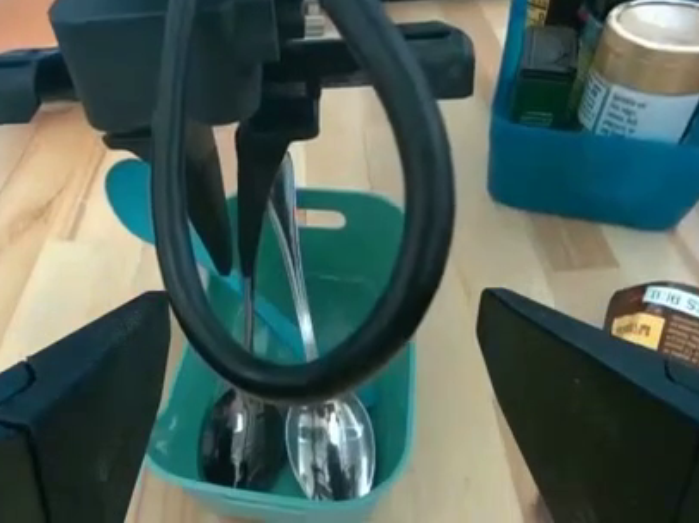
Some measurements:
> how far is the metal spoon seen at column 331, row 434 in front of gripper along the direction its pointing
0.091 m
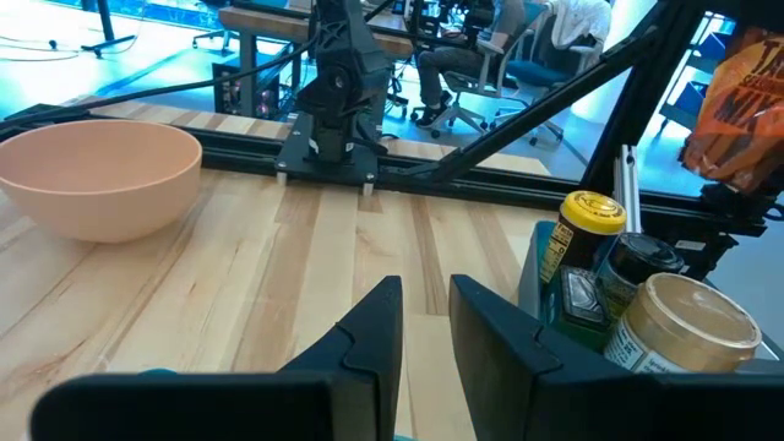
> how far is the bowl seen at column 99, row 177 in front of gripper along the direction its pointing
0.280 m
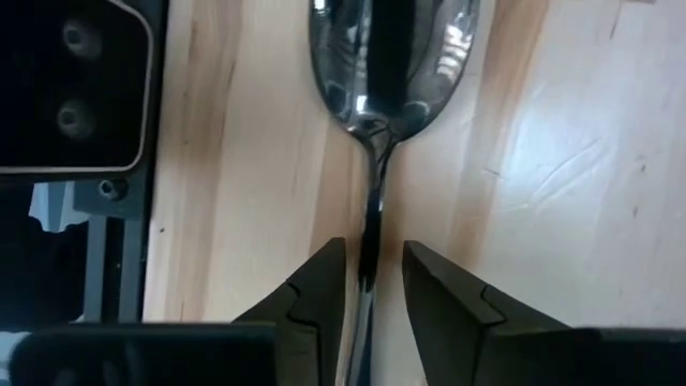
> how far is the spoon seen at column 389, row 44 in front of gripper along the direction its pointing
0.006 m
